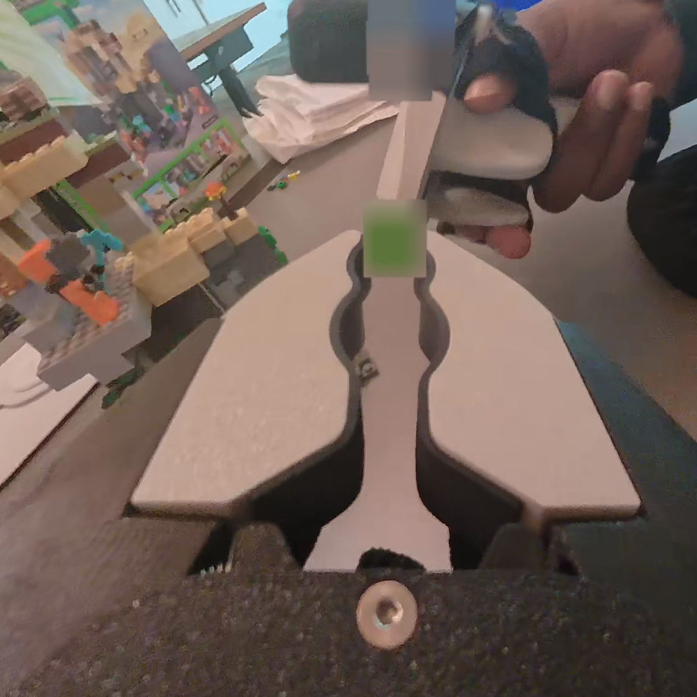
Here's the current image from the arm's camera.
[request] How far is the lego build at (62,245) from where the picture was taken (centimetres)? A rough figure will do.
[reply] 21 cm
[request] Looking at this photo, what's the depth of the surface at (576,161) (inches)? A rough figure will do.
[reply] 8 in
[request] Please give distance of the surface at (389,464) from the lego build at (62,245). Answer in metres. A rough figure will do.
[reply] 0.17 m
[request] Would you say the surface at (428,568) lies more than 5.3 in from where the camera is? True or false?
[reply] true
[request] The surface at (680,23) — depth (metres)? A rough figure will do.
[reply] 0.19 m
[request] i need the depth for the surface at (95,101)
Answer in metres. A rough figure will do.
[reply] 0.41 m
